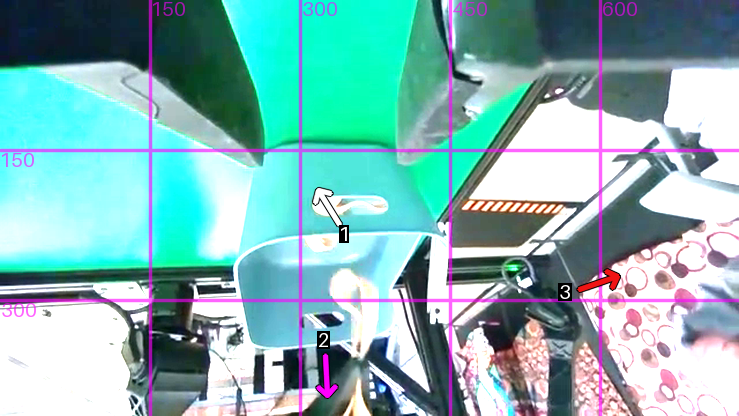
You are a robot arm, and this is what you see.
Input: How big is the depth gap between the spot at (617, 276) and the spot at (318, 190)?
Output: about 1.719 m
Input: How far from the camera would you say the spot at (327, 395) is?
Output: about 0.246 m
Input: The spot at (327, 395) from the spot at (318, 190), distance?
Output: about 0.155 m
